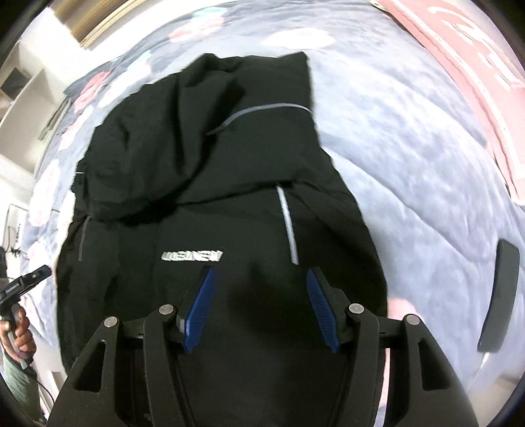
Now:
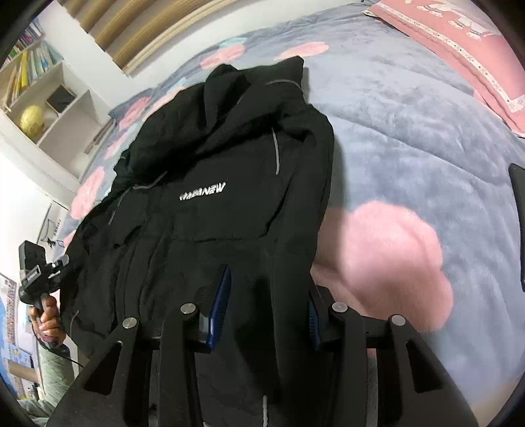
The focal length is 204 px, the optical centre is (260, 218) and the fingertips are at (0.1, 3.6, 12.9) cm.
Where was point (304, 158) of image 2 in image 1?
[325, 246]
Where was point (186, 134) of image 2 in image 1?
[161, 184]
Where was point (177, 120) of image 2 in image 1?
[147, 163]
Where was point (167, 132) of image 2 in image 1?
[137, 185]
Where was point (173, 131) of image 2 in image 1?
[144, 182]
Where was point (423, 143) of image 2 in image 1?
[436, 219]
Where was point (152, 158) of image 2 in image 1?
[120, 213]
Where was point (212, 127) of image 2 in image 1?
[195, 168]
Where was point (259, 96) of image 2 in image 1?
[264, 138]
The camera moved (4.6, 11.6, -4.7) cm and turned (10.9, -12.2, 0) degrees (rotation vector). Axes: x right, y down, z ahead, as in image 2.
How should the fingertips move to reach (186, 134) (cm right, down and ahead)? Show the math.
Match in image 1: (161, 184)
Lens distortion: too large to triangulate
Depth by eye ≈ 25.6 cm
Right of the camera ≈ -10.6 cm
Down from the camera ≈ -11.8 cm
From the fingertips = (right, down, depth) - fingertips = (-10.6, -11.8, 25.6) - (0.1, 3.6, 12.9) = (-10.7, -15.4, 12.7) cm
If I closed now, would that point be between the fingertips? no
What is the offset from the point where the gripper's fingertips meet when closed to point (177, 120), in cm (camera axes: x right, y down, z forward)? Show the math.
Match in image 1: (147, 163)
Lens distortion: too large to triangulate
Depth by eye ≈ 25.3 cm
Right of the camera ≈ -12.2 cm
Down from the camera ≈ -14.2 cm
From the fingertips = (right, down, depth) - fingertips = (-12.2, -14.2, 25.3) - (0.1, 3.6, 12.9) = (-12.3, -17.8, 12.4) cm
If I closed now, would that point be between the fingertips? no
